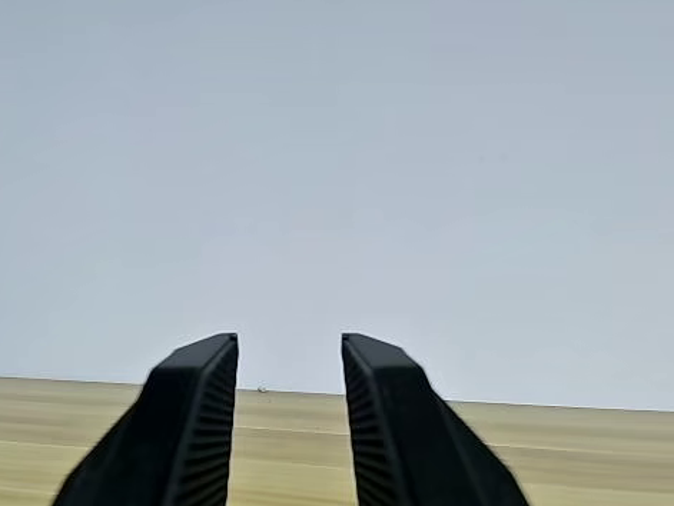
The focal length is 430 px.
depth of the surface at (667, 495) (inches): 15.3
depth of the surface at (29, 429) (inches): 20.1
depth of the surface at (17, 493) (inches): 13.7
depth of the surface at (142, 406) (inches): 2.5
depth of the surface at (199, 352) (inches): 3.1
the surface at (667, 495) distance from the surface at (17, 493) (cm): 58.2
